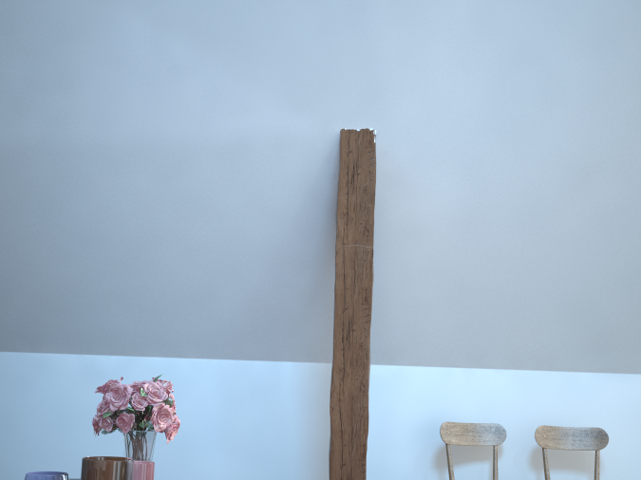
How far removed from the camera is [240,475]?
3.97 meters

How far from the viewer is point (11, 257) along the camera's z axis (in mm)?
3836

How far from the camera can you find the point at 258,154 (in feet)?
11.5

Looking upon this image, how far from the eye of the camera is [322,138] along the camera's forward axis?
3.47 meters

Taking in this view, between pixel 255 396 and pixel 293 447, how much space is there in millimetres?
302

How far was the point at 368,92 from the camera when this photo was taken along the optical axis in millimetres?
3359

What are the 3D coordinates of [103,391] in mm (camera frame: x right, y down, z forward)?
(-599, 417, 2291)

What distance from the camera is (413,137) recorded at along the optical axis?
344 centimetres

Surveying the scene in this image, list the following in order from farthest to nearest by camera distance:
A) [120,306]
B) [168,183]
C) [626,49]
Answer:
1. [120,306]
2. [168,183]
3. [626,49]

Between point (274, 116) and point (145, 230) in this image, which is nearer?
point (274, 116)

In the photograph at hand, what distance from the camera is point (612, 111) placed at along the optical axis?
3349mm

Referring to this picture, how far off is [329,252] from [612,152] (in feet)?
4.09

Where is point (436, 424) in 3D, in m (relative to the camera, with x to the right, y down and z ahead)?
(0.55, 0.88, 3.98)

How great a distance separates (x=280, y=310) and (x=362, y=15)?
1.41 m

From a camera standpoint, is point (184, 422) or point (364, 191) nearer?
point (364, 191)

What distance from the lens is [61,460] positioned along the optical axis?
4014 mm

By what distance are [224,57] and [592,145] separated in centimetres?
151

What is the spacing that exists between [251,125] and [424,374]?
147 centimetres

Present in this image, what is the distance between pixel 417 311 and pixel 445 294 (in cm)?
16

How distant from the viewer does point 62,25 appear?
3.29 meters

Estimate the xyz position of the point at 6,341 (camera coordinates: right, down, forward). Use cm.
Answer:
(-154, 50, 409)

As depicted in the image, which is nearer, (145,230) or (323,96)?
(323,96)

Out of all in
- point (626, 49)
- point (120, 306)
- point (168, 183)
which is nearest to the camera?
point (626, 49)
